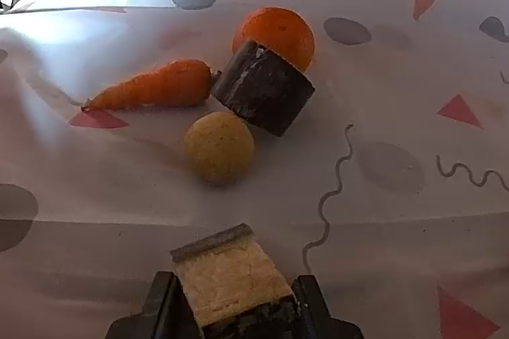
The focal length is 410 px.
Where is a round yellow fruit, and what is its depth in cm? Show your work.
Location: (220, 149)
Endpoints: (203, 115), (236, 181)
Size in the image = sqrt((236 - 203)^2 + (181 - 115)^2) = 74 px
Real size ≈ 2.7 cm
Distance from the camera = focal length * real size / size in the image = 410 * 2.7 / 74 = 15.0 cm
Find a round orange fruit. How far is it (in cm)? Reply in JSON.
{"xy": [275, 35], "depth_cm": 17.9}
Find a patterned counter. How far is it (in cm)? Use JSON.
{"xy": [405, 127], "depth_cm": 18.2}
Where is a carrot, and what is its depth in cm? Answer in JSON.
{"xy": [153, 94], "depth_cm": 17.5}
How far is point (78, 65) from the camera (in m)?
0.198
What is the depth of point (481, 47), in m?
0.245
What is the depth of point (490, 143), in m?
0.178
